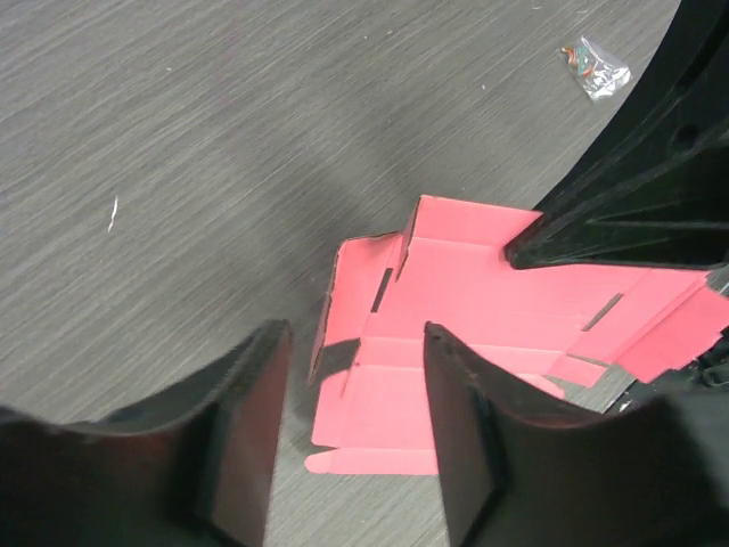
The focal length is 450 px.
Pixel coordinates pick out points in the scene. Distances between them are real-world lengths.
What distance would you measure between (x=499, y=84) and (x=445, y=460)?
35.9 centimetres

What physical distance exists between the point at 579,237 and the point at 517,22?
301 mm

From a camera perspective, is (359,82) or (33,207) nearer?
(33,207)

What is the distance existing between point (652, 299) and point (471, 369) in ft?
0.561

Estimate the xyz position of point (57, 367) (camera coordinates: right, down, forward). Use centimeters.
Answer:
(-20.6, 6.1, 29.6)

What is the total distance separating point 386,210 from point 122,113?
203 mm

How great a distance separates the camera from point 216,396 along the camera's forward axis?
84 mm

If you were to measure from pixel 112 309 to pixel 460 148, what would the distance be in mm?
292

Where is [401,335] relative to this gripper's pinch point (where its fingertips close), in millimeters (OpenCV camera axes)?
(22, 12, 78)

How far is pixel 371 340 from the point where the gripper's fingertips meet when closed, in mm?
77

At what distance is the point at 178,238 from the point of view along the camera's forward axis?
0.317m

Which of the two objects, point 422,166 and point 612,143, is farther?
point 422,166

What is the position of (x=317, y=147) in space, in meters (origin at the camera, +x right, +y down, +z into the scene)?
(-0.037, -0.099, 0.344)

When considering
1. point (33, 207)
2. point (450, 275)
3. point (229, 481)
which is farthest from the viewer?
point (33, 207)

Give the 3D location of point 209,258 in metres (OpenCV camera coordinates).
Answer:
(-0.113, -0.013, 0.322)

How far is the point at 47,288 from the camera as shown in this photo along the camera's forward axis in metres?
0.296

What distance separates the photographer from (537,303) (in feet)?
0.725

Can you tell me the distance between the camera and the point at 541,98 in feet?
1.288

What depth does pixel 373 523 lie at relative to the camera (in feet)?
1.117

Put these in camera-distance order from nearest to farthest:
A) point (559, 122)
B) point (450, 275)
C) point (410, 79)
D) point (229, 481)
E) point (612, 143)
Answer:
1. point (229, 481)
2. point (612, 143)
3. point (450, 275)
4. point (410, 79)
5. point (559, 122)

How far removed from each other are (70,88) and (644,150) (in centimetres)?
34.8

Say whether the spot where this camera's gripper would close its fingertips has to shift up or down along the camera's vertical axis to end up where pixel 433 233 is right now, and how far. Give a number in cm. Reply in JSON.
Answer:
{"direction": "up", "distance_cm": 3.6}

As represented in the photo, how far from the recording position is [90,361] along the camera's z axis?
0.986 feet

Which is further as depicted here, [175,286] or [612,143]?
[175,286]

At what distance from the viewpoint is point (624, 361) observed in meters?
0.250

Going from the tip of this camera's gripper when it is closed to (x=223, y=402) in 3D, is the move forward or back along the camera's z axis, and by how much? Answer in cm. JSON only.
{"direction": "back", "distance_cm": 6.9}

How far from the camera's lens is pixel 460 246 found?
192 mm
